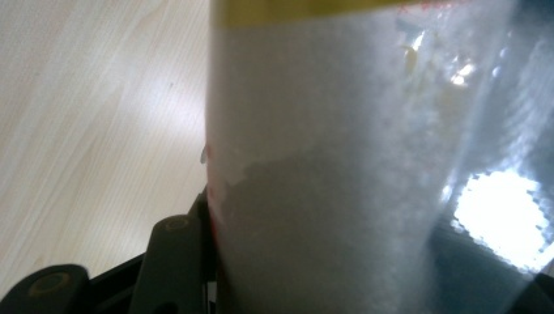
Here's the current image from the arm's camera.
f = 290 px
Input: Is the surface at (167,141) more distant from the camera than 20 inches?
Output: No.
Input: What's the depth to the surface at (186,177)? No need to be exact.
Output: ~18 inches.
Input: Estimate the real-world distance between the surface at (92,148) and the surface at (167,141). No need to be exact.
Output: ~5 inches.
